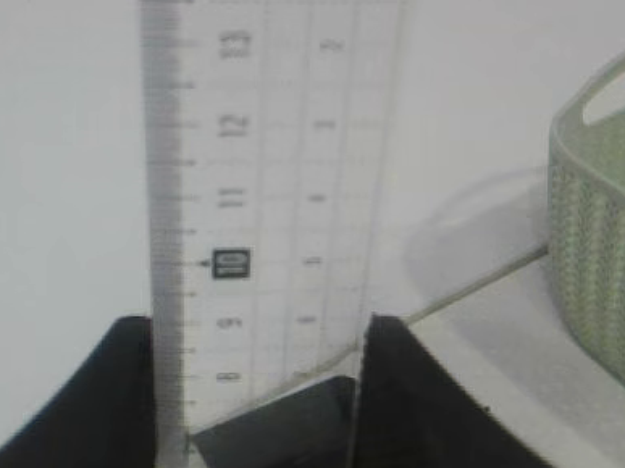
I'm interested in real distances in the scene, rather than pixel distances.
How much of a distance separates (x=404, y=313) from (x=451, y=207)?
0.083m

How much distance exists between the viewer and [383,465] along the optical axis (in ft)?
0.356

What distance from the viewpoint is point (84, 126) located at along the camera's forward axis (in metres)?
0.487

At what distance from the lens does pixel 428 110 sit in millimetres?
495

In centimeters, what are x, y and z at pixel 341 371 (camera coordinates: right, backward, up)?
(0.4, -12.0, -2.0)

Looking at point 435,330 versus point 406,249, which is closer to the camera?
point 435,330

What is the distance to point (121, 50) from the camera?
56.8 centimetres

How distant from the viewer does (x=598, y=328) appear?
31.6 centimetres

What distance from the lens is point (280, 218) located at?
104 millimetres

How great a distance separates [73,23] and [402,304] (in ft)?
1.277

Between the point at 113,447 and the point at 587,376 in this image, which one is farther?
the point at 587,376

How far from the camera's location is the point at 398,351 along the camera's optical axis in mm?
108

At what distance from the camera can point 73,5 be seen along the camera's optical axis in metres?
0.636

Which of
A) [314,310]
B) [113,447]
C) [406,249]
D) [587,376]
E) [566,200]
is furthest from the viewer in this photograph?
[406,249]

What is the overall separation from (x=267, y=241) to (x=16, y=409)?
252 mm

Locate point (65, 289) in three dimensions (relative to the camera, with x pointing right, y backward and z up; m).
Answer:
(-0.117, -0.373, -0.027)

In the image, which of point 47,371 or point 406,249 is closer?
point 47,371

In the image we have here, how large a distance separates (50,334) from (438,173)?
22.0 centimetres

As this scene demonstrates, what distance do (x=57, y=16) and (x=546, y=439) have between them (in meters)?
0.495

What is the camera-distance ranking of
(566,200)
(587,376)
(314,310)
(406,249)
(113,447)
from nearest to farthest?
1. (113,447)
2. (314,310)
3. (566,200)
4. (587,376)
5. (406,249)

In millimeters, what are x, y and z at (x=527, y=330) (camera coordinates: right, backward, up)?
(89, -349, -40)

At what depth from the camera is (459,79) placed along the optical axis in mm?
522

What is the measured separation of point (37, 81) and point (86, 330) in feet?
0.830
